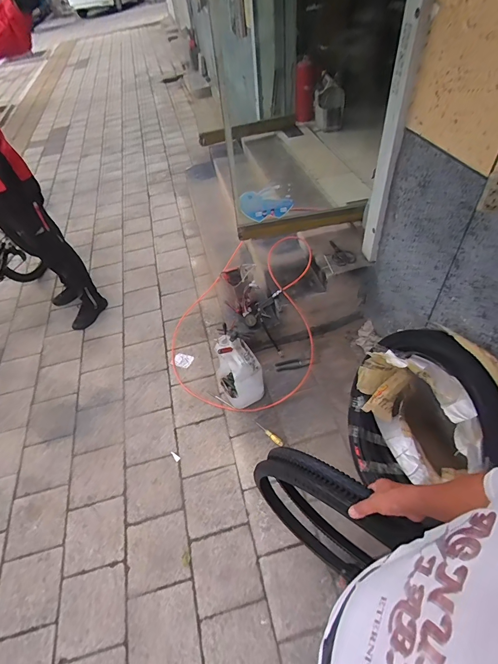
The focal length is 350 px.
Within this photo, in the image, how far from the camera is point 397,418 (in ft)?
4.871

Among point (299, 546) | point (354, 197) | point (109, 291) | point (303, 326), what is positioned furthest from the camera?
point (109, 291)

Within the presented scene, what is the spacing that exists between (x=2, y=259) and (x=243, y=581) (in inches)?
86.69

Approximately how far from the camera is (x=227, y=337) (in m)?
1.600

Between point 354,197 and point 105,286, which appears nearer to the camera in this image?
point 354,197

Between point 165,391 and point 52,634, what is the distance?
1.014 meters

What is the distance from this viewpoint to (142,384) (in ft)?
6.249

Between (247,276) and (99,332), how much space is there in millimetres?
1003

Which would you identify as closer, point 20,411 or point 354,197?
point 20,411

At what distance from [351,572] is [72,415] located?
57.18 inches

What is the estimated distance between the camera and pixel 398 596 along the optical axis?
30.5 cm

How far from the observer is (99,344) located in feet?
6.840

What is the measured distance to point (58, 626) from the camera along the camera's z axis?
1.230 meters

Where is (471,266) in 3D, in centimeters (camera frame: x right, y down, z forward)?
(69.9, -20.6, 109.5)

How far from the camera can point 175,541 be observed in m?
1.390

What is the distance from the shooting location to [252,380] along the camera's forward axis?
1.583 metres

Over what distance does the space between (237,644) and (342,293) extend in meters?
1.484

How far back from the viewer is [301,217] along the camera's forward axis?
1818mm

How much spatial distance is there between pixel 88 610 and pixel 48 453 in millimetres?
705

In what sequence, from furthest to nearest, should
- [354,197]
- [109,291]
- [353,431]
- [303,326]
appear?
1. [109,291]
2. [354,197]
3. [303,326]
4. [353,431]

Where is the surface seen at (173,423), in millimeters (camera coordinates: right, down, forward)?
(-376, 458, 1737)

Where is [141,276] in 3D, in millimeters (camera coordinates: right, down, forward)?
(-768, -397, 2484)

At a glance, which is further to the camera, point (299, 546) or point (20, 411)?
point (20, 411)
